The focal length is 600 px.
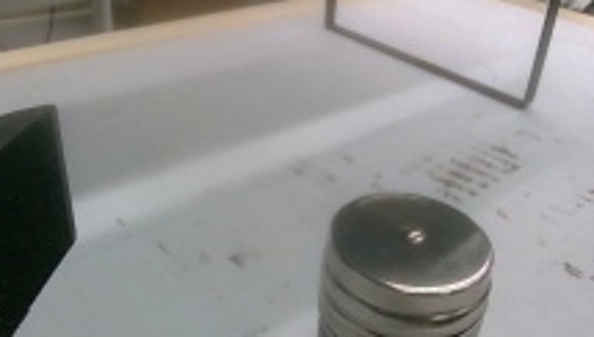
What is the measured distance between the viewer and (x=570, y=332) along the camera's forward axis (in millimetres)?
235

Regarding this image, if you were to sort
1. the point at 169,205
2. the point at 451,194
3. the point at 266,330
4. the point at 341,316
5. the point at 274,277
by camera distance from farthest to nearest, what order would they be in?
1. the point at 451,194
2. the point at 169,205
3. the point at 274,277
4. the point at 266,330
5. the point at 341,316

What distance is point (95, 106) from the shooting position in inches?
14.42

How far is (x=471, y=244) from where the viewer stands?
14.7 cm

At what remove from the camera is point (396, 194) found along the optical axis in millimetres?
163

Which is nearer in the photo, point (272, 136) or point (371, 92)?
point (272, 136)

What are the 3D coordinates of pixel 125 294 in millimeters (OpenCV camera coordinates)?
(-66, 48, 237)

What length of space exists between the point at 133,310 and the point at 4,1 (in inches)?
66.19

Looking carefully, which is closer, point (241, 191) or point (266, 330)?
point (266, 330)

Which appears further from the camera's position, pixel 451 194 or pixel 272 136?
pixel 272 136

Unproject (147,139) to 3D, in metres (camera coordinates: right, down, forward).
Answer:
(-0.084, -0.017, 0.338)

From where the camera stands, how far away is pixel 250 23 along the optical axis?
0.525 meters

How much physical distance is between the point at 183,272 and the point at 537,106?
10.99 inches

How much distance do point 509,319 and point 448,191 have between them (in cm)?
8.7

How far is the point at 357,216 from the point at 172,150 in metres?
0.194

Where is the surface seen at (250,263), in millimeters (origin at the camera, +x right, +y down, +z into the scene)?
(-20, 39, 257)

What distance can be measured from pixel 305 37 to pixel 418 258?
0.383 m

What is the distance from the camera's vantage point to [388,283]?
0.135 m

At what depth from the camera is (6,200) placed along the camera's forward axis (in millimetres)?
74

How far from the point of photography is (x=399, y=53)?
1.551ft

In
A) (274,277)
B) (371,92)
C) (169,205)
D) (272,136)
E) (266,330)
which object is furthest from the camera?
(371,92)

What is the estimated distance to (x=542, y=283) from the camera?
258 millimetres
